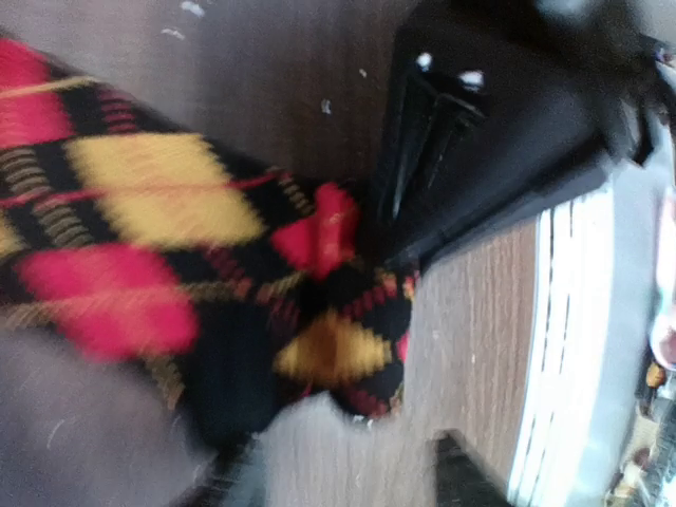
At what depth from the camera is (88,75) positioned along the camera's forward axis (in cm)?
7.9

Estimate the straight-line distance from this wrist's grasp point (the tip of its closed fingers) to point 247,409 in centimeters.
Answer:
3.6

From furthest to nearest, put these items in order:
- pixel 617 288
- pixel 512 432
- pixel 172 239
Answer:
pixel 617 288
pixel 512 432
pixel 172 239

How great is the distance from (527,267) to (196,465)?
7.49 inches

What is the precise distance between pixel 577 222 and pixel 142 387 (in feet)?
0.870

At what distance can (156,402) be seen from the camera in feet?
0.323

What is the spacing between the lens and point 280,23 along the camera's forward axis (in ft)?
0.353

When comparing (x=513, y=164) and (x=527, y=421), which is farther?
(x=527, y=421)

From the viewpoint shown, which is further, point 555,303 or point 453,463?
point 555,303

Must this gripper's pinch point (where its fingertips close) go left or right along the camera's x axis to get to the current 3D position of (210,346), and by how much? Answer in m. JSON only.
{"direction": "left", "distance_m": 0.042}

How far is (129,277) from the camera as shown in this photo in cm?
8.7

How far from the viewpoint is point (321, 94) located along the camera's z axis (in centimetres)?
11.8

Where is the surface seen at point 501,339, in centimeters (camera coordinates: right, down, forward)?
(8.4, 4.1, 17.9)

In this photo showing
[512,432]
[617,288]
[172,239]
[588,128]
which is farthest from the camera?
[617,288]

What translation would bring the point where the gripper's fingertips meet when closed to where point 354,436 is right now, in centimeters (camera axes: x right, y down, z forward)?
(0.2, 1.9, 4.4)

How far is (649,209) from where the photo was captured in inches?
12.48

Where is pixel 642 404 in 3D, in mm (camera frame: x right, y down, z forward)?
(430, 203, 366)

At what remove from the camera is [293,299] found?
0.111m

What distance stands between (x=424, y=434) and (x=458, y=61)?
0.156 meters

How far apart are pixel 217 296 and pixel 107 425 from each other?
0.195 feet

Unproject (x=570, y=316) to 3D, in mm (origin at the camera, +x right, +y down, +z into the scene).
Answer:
(161, 37, 220)

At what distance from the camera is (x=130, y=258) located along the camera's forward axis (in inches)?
3.45

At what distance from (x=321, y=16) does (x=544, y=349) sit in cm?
22.6

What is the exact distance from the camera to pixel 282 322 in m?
0.110

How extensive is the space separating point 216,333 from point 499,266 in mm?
140

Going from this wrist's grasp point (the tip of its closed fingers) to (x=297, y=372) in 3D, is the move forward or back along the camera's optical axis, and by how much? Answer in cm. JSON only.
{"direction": "forward", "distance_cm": 2.0}

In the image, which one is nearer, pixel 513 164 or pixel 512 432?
pixel 513 164
